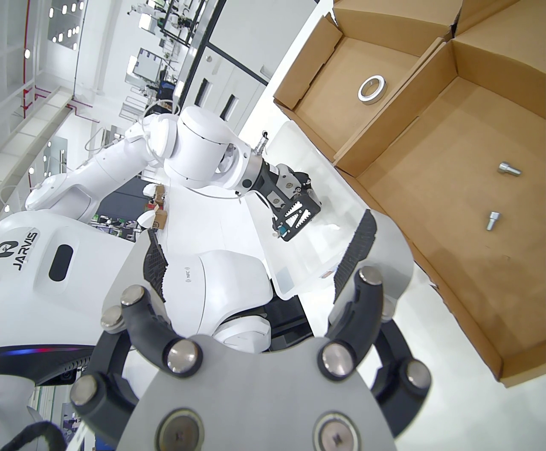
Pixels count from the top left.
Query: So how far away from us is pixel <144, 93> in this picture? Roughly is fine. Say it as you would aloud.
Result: five hundred sixty-one centimetres
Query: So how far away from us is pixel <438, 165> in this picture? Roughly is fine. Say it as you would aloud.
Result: twenty-seven centimetres
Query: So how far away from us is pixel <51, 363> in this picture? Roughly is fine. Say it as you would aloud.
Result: twenty-eight centimetres
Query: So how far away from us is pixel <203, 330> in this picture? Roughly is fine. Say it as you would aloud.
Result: forty-four centimetres
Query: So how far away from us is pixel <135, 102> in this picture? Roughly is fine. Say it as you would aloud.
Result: five hundred seventy-two centimetres
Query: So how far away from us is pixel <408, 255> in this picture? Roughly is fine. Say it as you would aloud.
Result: eight centimetres
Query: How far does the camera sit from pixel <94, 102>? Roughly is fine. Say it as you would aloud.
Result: five hundred eighty-two centimetres
